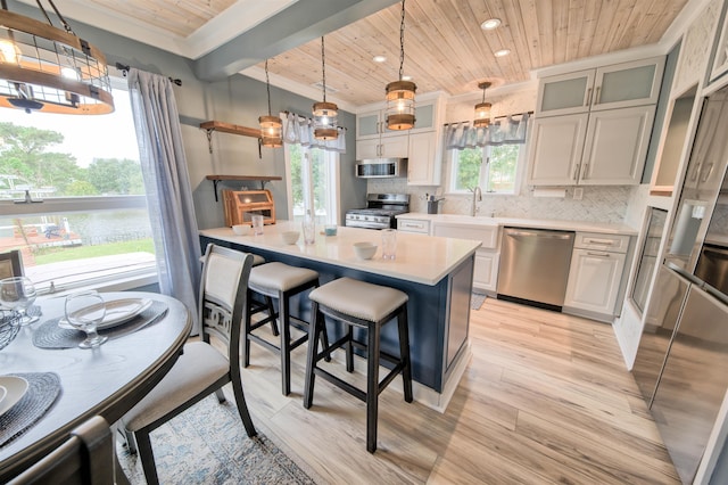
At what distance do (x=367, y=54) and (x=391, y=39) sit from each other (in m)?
0.35

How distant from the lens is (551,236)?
2799mm

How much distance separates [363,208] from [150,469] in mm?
3906

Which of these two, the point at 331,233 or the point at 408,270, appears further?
the point at 331,233

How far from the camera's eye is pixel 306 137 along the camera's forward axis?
11.3 ft

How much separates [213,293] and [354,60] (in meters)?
2.49

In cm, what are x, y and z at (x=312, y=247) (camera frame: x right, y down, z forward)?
(-35, 3, 188)

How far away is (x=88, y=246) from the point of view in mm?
2215

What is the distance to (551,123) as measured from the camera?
2.89m

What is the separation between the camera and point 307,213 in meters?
3.76

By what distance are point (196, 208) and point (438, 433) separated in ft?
8.93

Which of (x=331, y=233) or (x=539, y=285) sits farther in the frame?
(x=539, y=285)

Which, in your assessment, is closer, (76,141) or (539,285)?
(76,141)

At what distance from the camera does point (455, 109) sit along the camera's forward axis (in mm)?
3760

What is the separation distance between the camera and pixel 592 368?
205cm

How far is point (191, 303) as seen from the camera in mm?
2527

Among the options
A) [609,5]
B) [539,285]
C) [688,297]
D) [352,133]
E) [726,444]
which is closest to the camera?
[726,444]

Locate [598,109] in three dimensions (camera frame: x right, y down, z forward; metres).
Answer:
(2.27, -1.28, 2.66)

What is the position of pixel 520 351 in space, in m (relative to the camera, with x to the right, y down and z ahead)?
(1.28, 0.89, 2.26)

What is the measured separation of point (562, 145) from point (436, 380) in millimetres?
2744

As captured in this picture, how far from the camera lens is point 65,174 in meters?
2.03

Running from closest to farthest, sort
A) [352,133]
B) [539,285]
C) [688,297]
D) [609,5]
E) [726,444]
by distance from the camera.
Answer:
1. [726,444]
2. [688,297]
3. [609,5]
4. [539,285]
5. [352,133]

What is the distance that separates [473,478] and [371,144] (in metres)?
3.95
